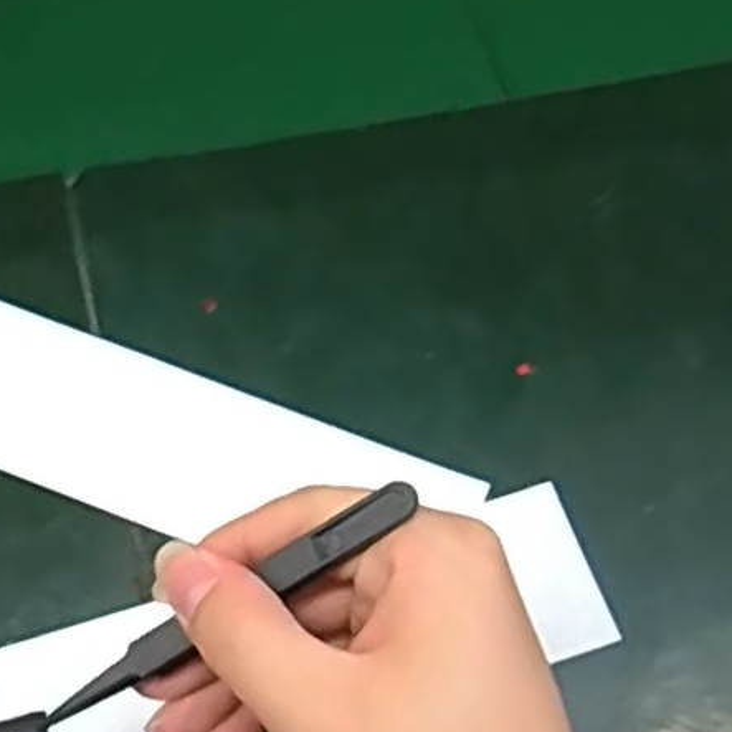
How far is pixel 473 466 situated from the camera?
0.365 m

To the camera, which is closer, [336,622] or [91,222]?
[336,622]

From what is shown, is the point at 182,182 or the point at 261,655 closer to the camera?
the point at 261,655

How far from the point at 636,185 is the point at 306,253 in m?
0.131

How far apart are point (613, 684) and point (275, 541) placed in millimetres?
135

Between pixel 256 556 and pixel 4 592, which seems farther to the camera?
pixel 4 592

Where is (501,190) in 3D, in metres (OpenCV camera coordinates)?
(0.051, -0.066, 0.418)

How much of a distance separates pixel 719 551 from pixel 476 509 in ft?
0.267

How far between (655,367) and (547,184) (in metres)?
0.085

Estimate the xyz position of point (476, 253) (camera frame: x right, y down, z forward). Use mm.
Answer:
(41, -41, 404)

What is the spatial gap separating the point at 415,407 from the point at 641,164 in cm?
14.0

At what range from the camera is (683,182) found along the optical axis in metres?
0.429

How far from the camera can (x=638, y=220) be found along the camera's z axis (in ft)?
1.373

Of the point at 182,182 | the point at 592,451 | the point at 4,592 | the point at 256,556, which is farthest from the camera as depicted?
the point at 182,182

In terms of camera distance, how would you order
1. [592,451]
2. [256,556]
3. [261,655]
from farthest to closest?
[592,451] → [256,556] → [261,655]

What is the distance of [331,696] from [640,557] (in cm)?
15.5

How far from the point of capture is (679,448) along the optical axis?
37.2 cm

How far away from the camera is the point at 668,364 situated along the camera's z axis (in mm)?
387

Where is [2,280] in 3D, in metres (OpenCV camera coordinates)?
(-0.130, -0.030, 0.392)

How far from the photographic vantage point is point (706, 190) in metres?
0.428

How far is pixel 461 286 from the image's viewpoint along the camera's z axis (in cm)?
39.8

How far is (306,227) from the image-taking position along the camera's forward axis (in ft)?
1.340

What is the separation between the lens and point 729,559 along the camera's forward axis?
0.354 metres
